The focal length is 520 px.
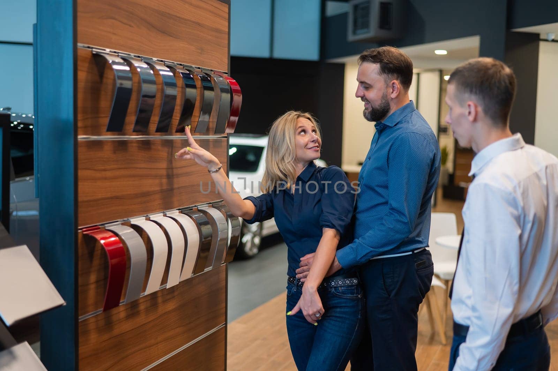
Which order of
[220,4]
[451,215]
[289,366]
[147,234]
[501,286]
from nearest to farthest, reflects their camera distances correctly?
[501,286] → [147,234] → [220,4] → [289,366] → [451,215]

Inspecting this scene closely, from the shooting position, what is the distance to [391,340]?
2.02 metres

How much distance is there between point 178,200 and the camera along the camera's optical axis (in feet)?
7.29

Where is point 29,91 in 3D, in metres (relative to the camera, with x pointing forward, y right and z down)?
(6.11, -2.95, -1.11)

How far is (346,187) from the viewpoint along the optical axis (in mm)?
2035

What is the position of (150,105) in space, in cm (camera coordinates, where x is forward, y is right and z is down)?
(185, -46, -29)

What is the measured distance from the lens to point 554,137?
6414mm

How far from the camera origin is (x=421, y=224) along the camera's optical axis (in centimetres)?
207

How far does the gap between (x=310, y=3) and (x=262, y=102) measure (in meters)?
2.00

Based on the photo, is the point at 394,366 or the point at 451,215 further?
the point at 451,215

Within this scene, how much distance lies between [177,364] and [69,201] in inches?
39.2

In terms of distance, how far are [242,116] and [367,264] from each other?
760cm

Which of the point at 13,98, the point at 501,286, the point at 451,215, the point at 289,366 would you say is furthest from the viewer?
the point at 13,98

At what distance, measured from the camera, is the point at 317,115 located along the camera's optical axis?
9.61 meters

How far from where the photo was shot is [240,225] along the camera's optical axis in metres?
2.37

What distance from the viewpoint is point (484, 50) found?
636cm

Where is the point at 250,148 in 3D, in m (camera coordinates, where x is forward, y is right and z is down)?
(6.65, -0.36, -0.48)

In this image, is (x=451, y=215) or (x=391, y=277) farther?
(x=451, y=215)

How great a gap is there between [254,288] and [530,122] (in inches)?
153

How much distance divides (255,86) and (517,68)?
14.8 feet

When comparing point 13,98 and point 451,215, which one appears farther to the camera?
point 13,98

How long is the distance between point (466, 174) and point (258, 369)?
10575 millimetres

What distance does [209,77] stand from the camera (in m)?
2.20
